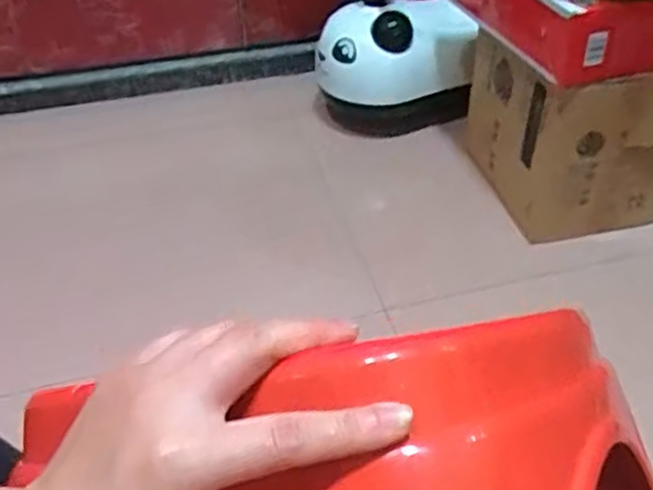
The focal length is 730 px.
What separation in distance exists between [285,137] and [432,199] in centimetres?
31.9

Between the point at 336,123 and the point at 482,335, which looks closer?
the point at 482,335

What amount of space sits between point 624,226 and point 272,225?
711 mm

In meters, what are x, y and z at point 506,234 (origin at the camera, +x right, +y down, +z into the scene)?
(0.360, -0.022, 1.449)

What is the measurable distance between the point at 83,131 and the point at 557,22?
37.75 inches

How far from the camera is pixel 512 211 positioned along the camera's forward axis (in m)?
1.17

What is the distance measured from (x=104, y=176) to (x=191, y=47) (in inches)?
12.96

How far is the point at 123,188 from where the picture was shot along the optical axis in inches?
59.06

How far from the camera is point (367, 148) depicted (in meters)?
1.46

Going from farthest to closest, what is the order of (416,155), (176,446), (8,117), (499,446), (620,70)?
(8,117) → (416,155) → (620,70) → (499,446) → (176,446)

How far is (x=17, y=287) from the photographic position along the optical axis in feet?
5.20

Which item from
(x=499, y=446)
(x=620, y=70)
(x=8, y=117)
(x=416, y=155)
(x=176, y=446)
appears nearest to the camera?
(x=176, y=446)

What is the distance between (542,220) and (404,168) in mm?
386

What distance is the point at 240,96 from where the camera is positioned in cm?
148.8

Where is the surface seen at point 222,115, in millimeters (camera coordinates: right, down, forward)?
(-205, -256, 1453)

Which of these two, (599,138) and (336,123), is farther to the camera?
(336,123)

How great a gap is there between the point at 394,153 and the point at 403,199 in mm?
95

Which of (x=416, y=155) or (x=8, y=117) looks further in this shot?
(x=8, y=117)

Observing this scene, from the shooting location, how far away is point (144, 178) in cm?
149.6

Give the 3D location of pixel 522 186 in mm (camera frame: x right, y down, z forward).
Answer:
(309, -92, 1138)

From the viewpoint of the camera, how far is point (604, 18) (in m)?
0.90

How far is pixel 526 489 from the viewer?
10.43 inches

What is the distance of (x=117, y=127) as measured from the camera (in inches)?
57.88
